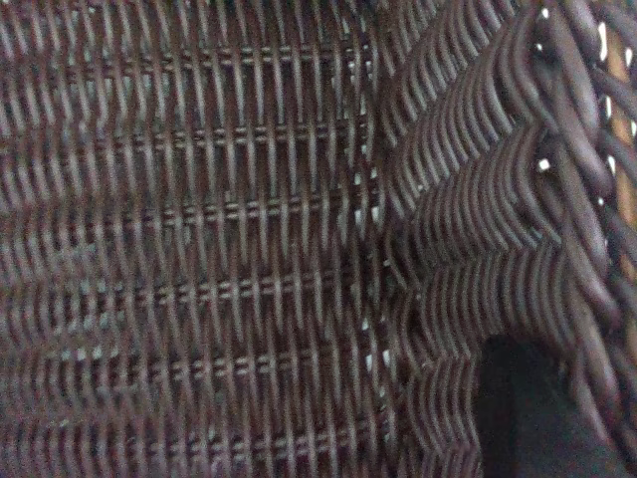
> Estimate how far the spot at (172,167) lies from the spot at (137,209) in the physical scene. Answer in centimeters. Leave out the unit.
1.9
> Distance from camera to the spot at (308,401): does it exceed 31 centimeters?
no
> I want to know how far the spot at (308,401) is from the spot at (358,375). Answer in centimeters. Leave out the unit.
1.9
